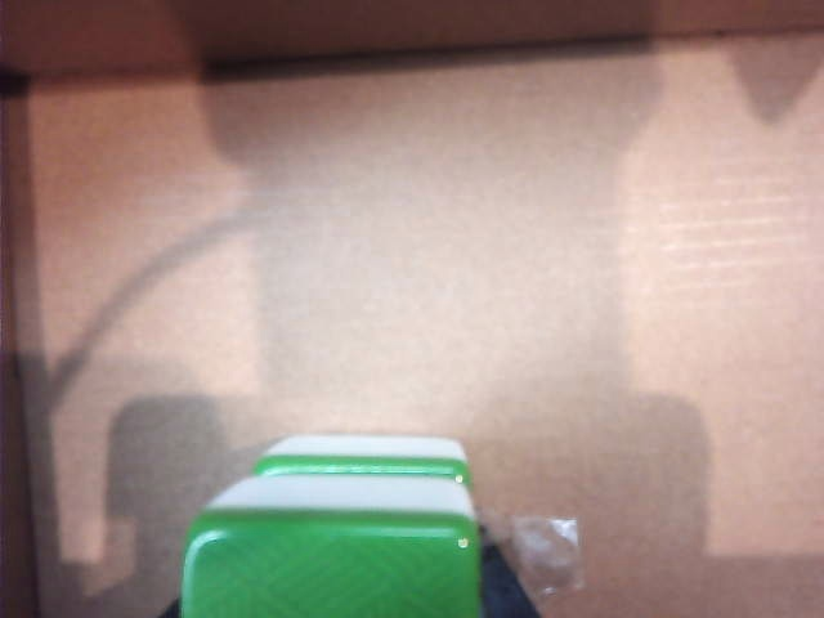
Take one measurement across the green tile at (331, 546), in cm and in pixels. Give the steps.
Real span ≈ 3.0 cm
Edges: (187, 546), (479, 546)
Span in pixels = 479 - 187 = 292 px
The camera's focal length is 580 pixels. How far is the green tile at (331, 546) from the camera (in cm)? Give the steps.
Distance from the camera = focal length · real span / span in pixels = 580 · 3.0 / 292 = 6.0 cm
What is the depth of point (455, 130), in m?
0.104
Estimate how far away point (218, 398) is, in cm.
10.3
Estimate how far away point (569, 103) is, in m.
0.105
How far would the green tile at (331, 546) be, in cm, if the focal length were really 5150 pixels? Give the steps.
Distance from the camera = focal length · real span / span in pixels = 5150 · 3.0 / 292 = 52.9 cm
